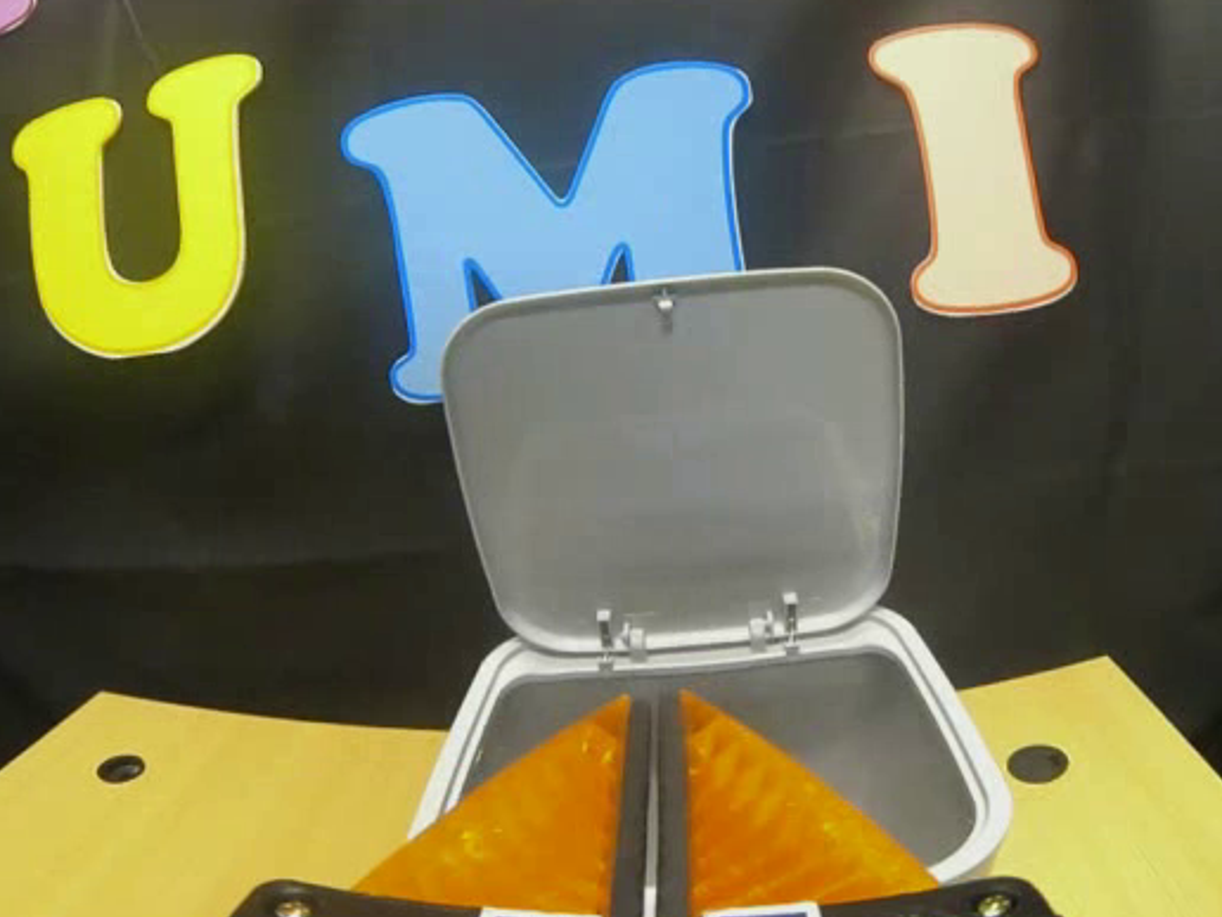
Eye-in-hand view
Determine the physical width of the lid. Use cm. 19.1
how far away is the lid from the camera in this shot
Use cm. 30.9
